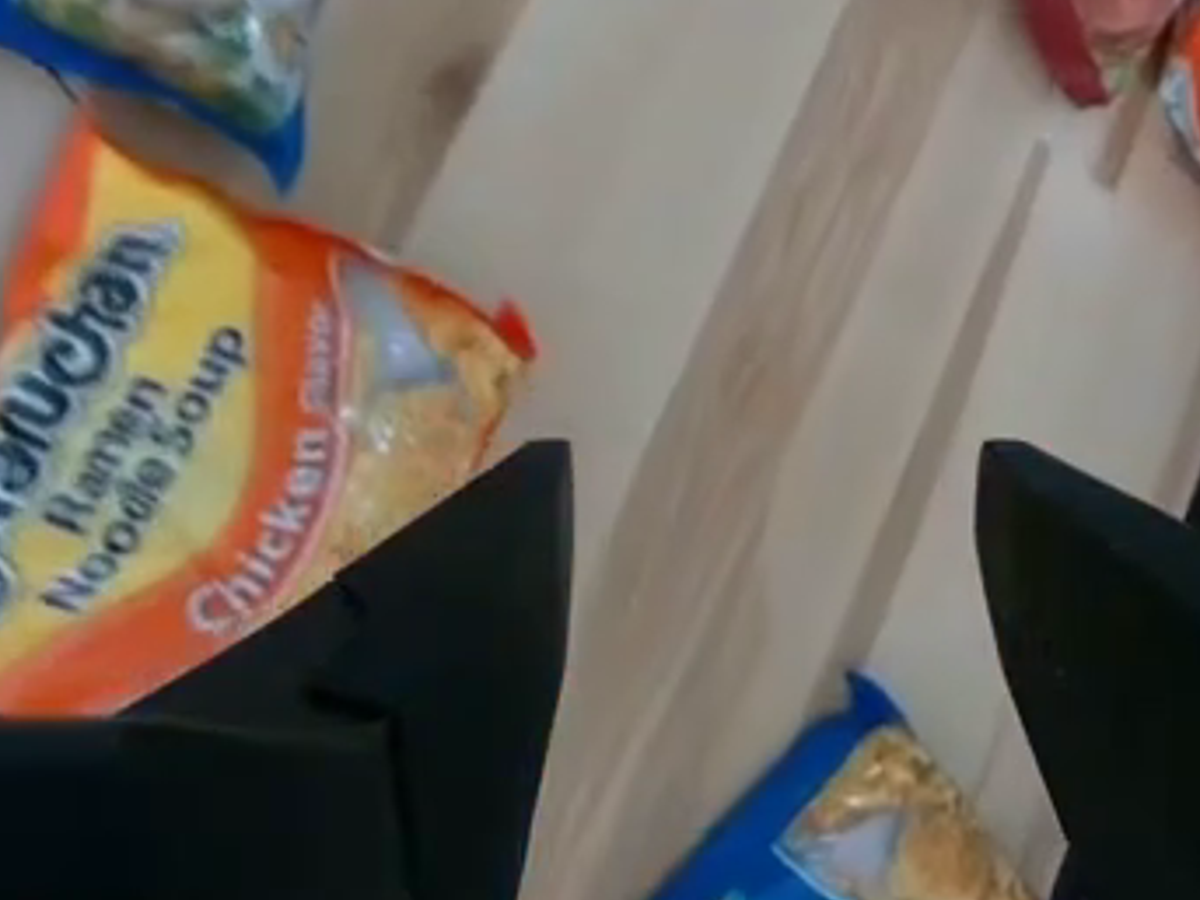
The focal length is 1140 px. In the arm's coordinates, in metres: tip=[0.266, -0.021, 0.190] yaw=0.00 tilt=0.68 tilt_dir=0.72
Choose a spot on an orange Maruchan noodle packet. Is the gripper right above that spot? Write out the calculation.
Orange Maruchan noodle packet: at (229, 407)
Going straight down, the gripper lands at: (357, 441)
Gap right in the picture ≈ -0.025 m
Gap up in the picture ≈ 0.007 m
Picture right, in the arm's axes = (cos(yaw), sin(yaw)) = (cos(0.00), sin(0.00)) = (1.000, 0.000)
Picture up, in the arm's axes = (-sin(yaw), cos(yaw)) = (0.000, 1.000)
Move = gap right × picture right + gap up × picture up = -0.025 × (1.000, 0.000) + 0.007 × (0.000, 1.000) = (-0.025, 0.007) m
Goal = tip + move = (0.266, -0.021) + (-0.025, 0.007) = (0.241, -0.014) m
Distance to move = √((-0.025)² + 0.007²) = 0.026 m
Lined up (within 0.02 m)? 0.026 ≥ 0.02, so no
